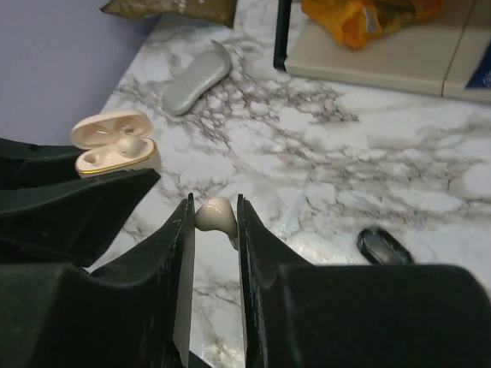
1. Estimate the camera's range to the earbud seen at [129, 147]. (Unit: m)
About 0.217 m.
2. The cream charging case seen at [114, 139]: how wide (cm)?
I'd say 5.3 cm.
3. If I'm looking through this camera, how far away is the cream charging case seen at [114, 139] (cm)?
23.0 cm or so.
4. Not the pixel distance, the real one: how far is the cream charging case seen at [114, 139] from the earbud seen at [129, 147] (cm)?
Roughly 2.0 cm.
